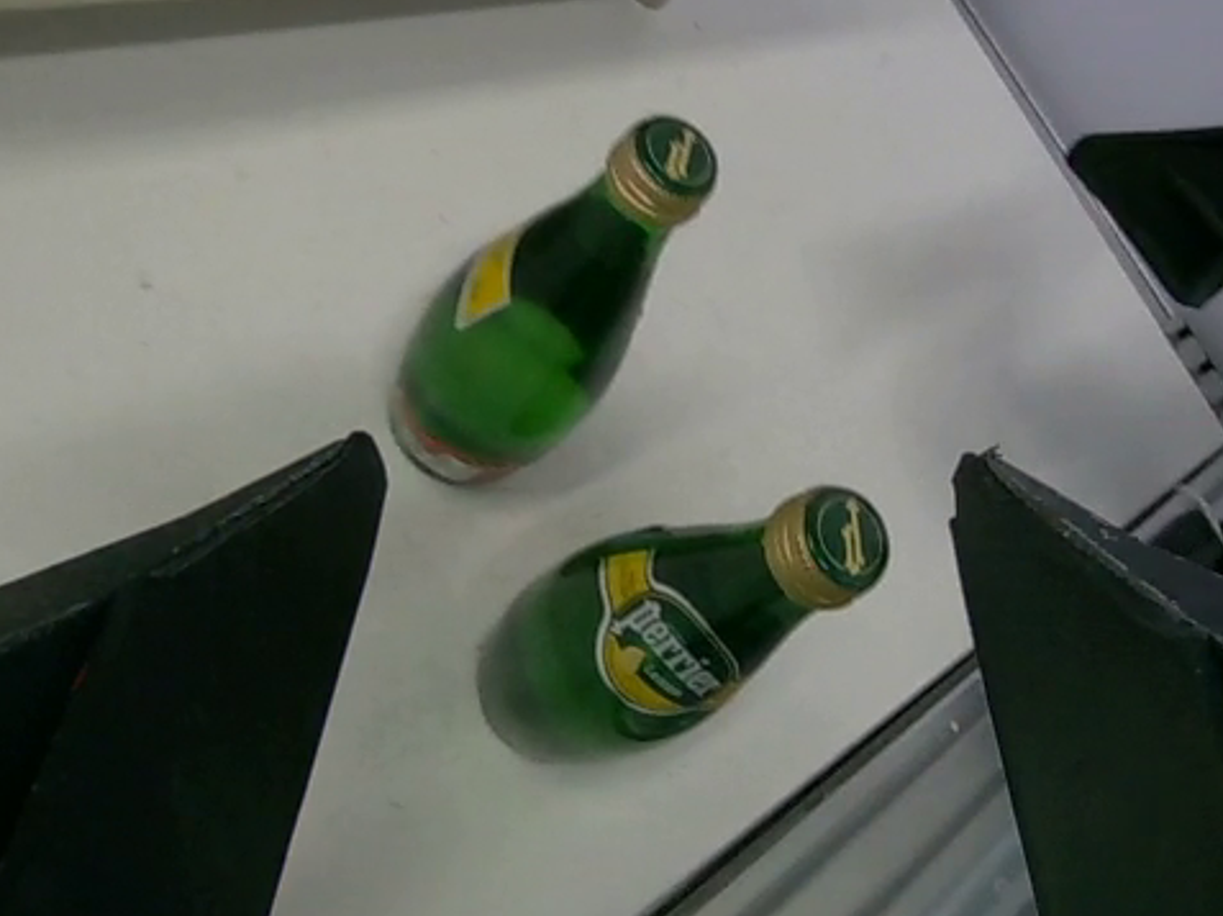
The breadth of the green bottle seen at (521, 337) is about 5.3 centimeters.
